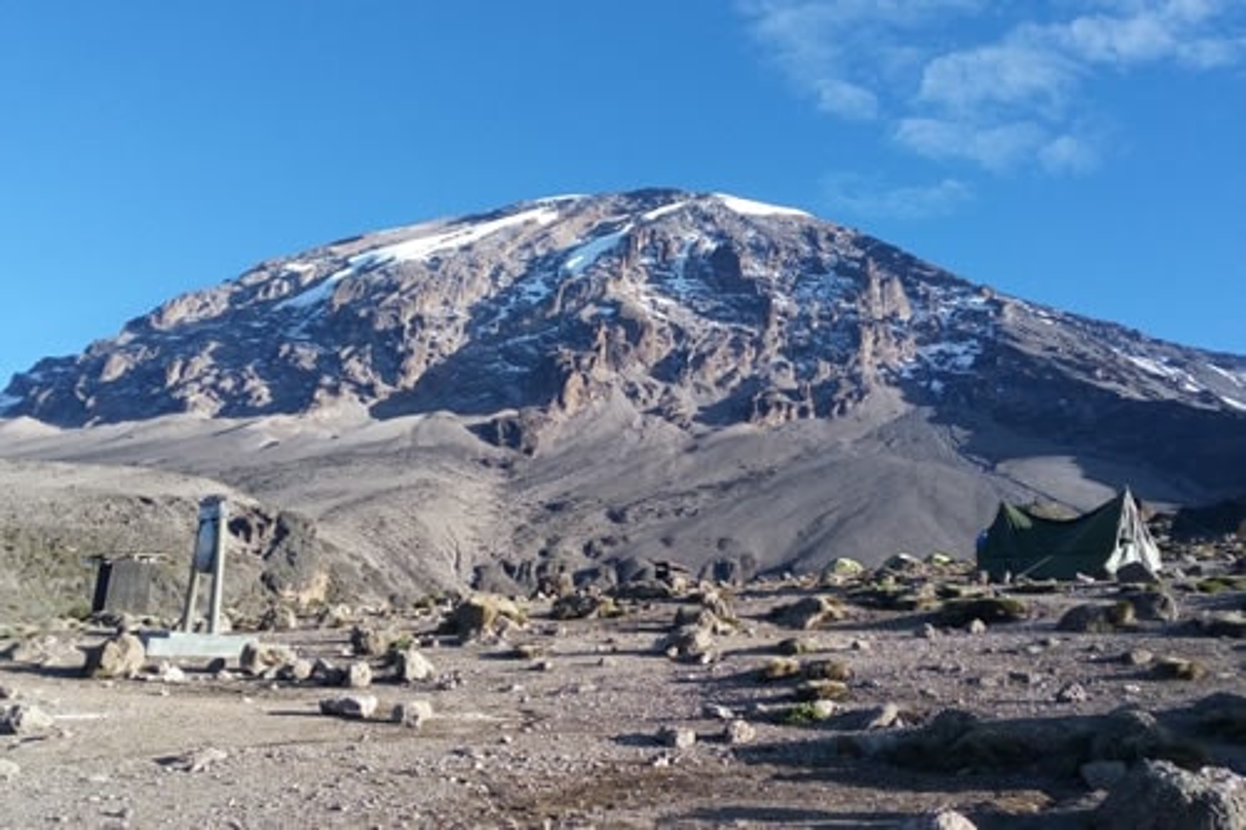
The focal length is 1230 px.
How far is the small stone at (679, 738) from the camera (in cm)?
1036.7
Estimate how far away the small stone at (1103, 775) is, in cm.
828.1
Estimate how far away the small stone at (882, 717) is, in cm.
1085.9
